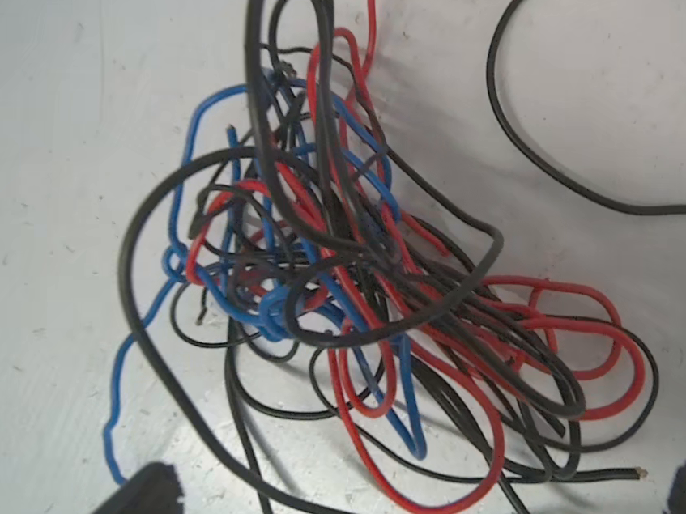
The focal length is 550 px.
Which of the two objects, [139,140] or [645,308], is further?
[139,140]

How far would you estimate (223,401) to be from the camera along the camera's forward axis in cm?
22.0

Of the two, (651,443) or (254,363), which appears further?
(254,363)

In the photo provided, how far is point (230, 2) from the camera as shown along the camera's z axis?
0.771 feet

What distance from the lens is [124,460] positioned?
23.2 centimetres

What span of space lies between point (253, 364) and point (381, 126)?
0.323ft

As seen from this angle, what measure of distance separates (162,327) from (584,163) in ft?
0.567

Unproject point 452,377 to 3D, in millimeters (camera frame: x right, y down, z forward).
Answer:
(37, 35, 178)

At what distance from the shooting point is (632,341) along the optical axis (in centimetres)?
17.2

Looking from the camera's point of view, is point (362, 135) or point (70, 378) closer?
point (362, 135)

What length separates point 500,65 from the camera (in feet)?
0.630

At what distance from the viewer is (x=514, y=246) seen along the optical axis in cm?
18.6

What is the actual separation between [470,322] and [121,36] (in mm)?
200

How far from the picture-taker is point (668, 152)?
6.69 inches

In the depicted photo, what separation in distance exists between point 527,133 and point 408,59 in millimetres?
54

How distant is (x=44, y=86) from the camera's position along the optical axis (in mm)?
261

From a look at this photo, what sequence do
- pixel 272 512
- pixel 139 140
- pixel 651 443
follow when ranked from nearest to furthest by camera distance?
pixel 651 443, pixel 272 512, pixel 139 140

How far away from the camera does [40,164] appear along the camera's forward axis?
0.849ft

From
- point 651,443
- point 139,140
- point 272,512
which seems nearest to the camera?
point 651,443

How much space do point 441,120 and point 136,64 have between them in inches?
5.67

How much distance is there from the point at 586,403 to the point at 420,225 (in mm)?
77

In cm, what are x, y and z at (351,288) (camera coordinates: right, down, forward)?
(0.4, 0.8, 15.3)

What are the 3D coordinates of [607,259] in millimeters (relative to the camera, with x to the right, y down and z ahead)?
(90, 0, 177)
